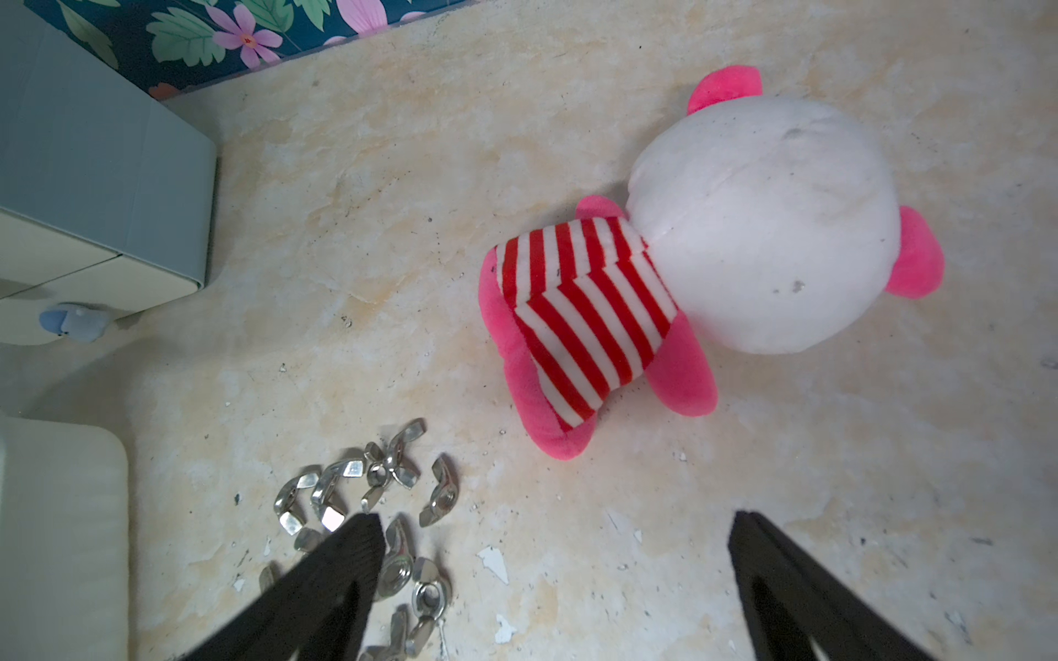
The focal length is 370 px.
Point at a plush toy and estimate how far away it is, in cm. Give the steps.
Location: (762, 237)
Opposite edges: (502, 356), (879, 151)
Apparent size = √((879 - 502)² + (356 - 151)²) = 429 px
True size ≈ 16.5 cm
Distance = focal length · true size / apparent size = 370 · 16.5 / 429 = 14.2 cm
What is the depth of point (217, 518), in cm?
23.8
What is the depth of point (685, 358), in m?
0.163
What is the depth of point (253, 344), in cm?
27.0
